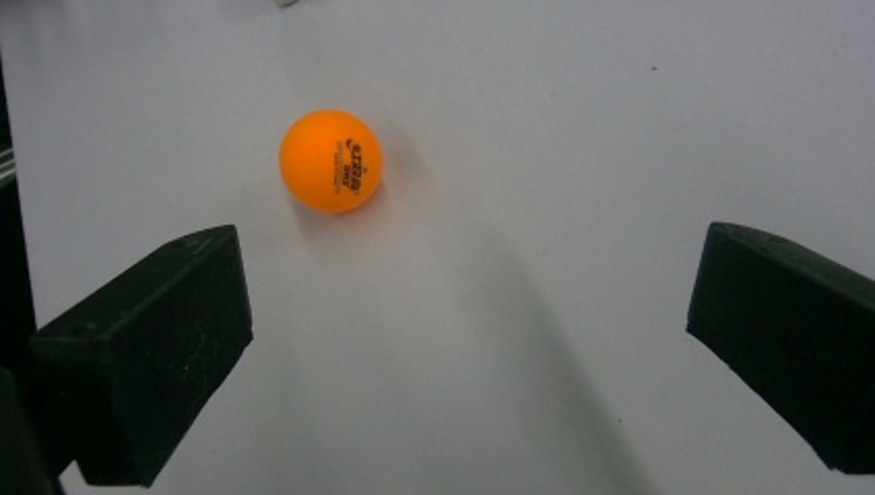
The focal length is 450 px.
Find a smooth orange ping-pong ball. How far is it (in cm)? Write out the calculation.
Position in the image: (329, 149)
Endpoints: (279, 160), (380, 160)
Size in the image = 380 - 279 = 101 px
Physical size ≈ 3.7 cm
Distance from the camera = focal length · physical size / size in the image = 450 · 3.7 / 101 = 16.5 cm
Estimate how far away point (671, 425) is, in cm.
14.4
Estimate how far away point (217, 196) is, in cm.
20.4
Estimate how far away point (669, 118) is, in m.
0.19
